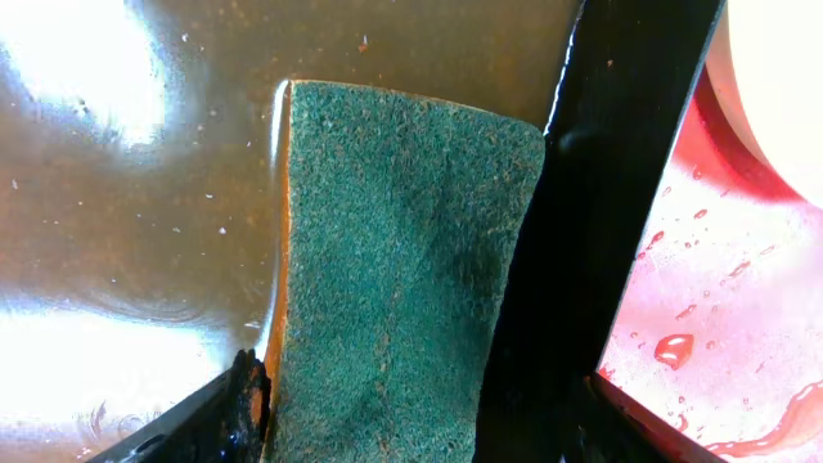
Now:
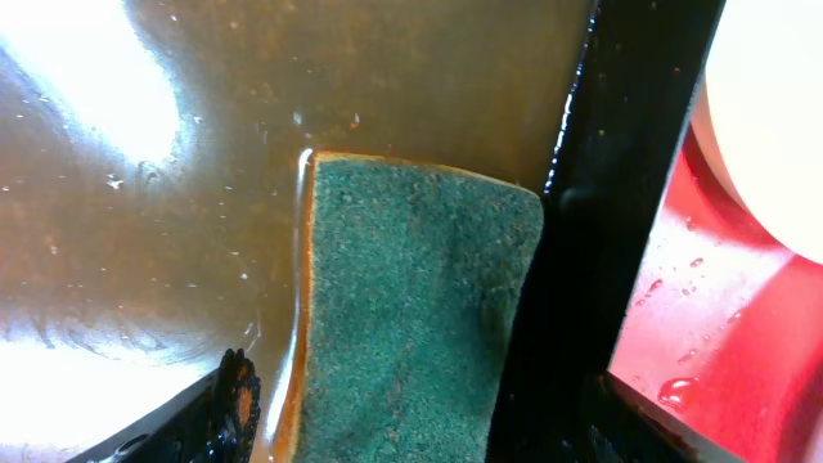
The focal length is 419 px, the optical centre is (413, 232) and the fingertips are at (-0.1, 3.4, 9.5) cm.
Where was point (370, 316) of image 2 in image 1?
[354, 261]
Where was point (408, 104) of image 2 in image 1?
[399, 28]
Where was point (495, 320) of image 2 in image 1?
[491, 265]
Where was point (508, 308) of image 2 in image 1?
[505, 251]
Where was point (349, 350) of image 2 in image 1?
[332, 297]
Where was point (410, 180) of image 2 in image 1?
[399, 108]
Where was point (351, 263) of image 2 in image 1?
[333, 199]
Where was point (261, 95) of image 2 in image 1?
[230, 17]
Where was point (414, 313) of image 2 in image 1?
[403, 259]
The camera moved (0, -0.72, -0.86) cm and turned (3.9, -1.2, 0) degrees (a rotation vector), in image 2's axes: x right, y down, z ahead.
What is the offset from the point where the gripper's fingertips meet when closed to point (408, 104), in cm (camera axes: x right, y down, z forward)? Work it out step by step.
Match in image 1: (399, 28)
Lens distortion: small
Corrected for the turn = (399, 28) rotated by (-3.9, 1.2, 0) degrees = (408, 62)
Shift in y = 62 - 104 = -42 px
Pixels from centre = 62 - 232 = -170 px
Depth = (focal length * move down - pixels from centre * move ahead) / shift = (419 * (-0.72) - (-170) * (-0.86)) / (-42) = (-301.68 - 146.2) / (-42) = -447.88 / (-42) = 10.7 cm
Right of the camera = (x - centre x) * depth / focal length = (408 - 413) * 10.7 / 419 = -0.1 cm
Down from the camera = (y - centre y) * depth / focal length = (104 - 232) * 10.7 / 419 = -3.3 cm
From the fingertips = (right, down, depth) - fingertips = (-0.1, -3.3, 10.7) - (-0.1, 3.4, 9.5) = (0.0, -6.7, 1.2) cm
Between the fingers? no
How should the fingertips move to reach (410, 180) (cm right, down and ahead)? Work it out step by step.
Match in image 1: (399, 108)
Lens distortion: small
Corrected for the turn = (399, 108) rotated by (-3.9, 1.2, 0) degrees = (408, 139)
Shift in y = 139 - 180 = -41 px
Pixels from centre = 139 - 232 = -93 px
Depth = (focal length * move down - pixels from centre * move ahead) / shift = (419 * (-0.72) - (-93) * (-0.86)) / (-41) = (-301.68 - 79.98) / (-41) = -381.66 / (-41) = 9.3 cm
Right of the camera = (x - centre x) * depth / focal length = (410 - 413) * 9.3 / 419 = -0.1 cm
Down from the camera = (y - centre y) * depth / focal length = (180 - 232) * 9.3 / 419 = -1.2 cm
From the fingertips = (right, down, depth) - fingertips = (-0.1, -1.2, 9.3) - (-0.1, 3.4, 9.5) = (0.0, -4.6, -0.2) cm
Between the fingers? no
